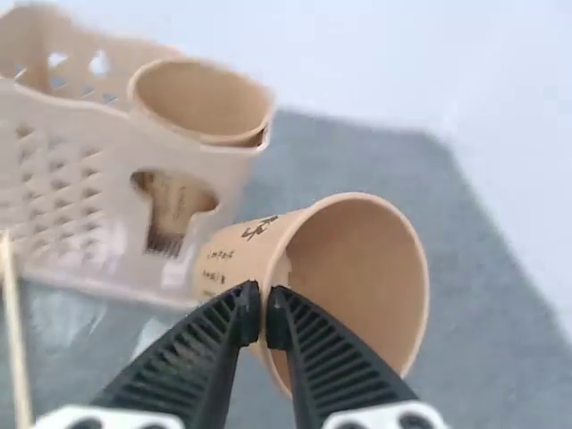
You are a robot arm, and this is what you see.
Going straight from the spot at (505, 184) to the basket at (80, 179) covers 55.8 centimeters.
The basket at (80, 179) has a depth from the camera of 22.0 centimeters.
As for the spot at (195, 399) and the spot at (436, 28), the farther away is the spot at (436, 28).
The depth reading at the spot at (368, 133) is 58.0 centimeters.
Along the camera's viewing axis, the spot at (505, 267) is 49.8 centimeters out.
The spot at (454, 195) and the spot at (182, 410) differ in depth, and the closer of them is the spot at (182, 410).
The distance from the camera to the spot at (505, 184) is 58.5 centimeters.
